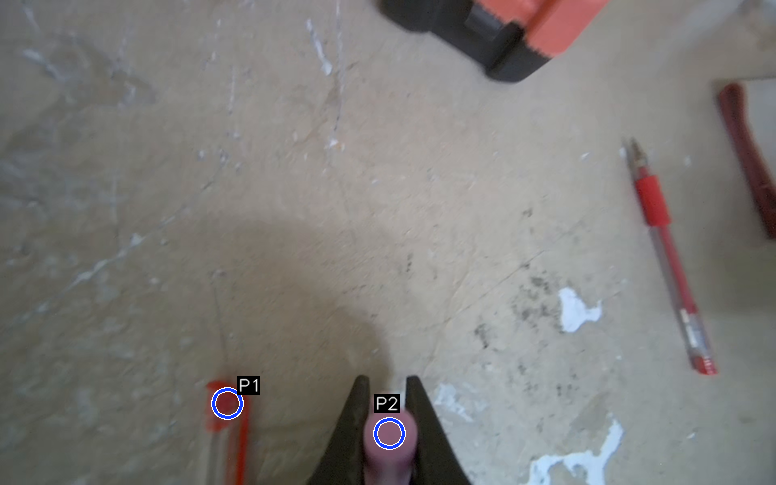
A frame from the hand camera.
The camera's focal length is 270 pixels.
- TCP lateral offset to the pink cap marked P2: 0.001 metres to the right
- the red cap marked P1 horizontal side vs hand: Left
